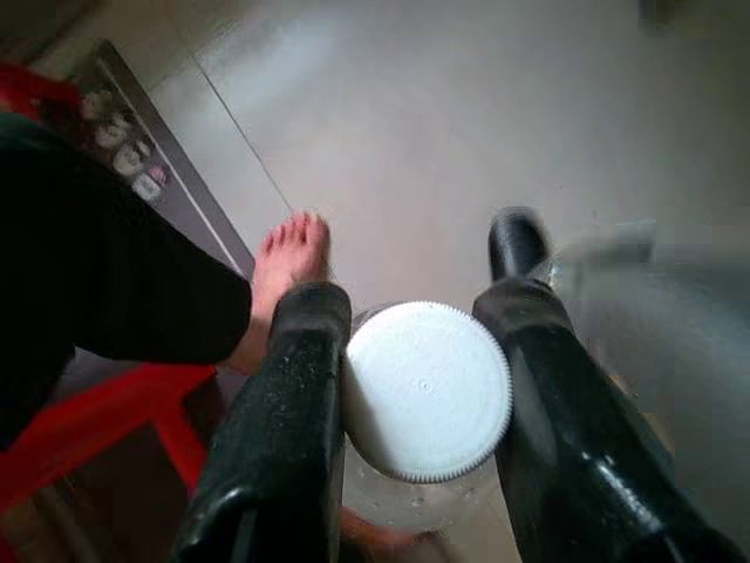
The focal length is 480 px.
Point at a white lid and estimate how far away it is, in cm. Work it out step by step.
Position in the image: (425, 387)
Edge pixels: (426, 303), (426, 482)
Size in pixels = 482 - 303 = 179 px
Actual size ≈ 2.7 cm
Depth = focal length × actual size / size in pixels = 480 × 2.7 / 179 = 7.2 cm
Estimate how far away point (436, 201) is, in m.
0.63
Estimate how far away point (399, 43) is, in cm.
62.2
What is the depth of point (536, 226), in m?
0.60
